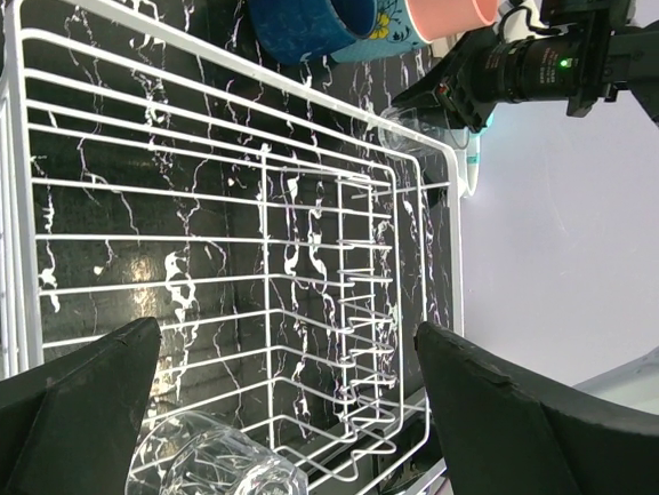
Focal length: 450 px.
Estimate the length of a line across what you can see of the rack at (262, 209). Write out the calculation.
True size: about 22.8 cm
Edge pixels: (152, 395), (270, 71)
Size in pixels = sqrt((270 - 152)^2 + (395 - 71)^2) = 345 px
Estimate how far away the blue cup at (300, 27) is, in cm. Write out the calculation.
True size: about 10.7 cm
Edge pixels: (254, 27), (374, 27)
Size in pixels = 374 - 254 = 120 px
Distance = focal length * true size / size in pixels = 450 * 10.7 / 120 = 40.1 cm
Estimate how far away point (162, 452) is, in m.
0.317
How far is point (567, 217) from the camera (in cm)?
72.9
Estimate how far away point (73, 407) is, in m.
0.089
